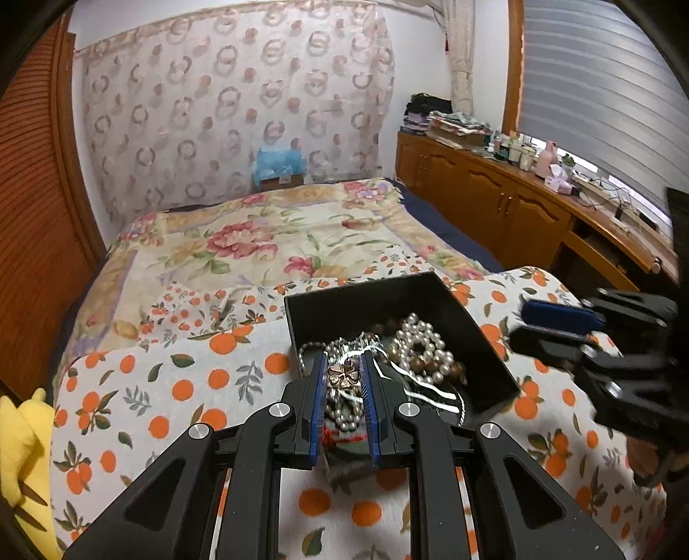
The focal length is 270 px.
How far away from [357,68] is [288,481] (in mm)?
2146

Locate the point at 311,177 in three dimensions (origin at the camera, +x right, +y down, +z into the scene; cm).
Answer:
(-24.6, -87.5, 186.1)

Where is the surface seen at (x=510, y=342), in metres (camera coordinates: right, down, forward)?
(0.091, 0.027, 0.124)

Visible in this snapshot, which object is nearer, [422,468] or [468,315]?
[422,468]

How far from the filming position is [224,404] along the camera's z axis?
0.178 metres

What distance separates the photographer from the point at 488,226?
1.341 meters

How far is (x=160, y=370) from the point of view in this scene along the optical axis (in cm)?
19.1

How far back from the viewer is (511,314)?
0.261m

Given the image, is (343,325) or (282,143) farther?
(282,143)

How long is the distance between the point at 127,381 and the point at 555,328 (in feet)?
1.136

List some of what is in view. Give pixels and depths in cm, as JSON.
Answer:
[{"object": "flower pendant", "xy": [343, 377], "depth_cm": 17.8}, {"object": "bed", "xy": [302, 233], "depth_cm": 94.0}, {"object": "orange-print cloth", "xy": [181, 388], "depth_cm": 18.3}]

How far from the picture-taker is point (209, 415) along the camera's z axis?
17.0 cm

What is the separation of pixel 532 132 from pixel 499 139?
26.2cm

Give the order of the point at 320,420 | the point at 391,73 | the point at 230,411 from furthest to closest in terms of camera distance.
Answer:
the point at 391,73, the point at 230,411, the point at 320,420

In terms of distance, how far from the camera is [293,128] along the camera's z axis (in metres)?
1.606

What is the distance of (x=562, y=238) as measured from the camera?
0.903 m

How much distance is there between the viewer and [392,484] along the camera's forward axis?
0.463ft

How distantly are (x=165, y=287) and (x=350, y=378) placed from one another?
740mm
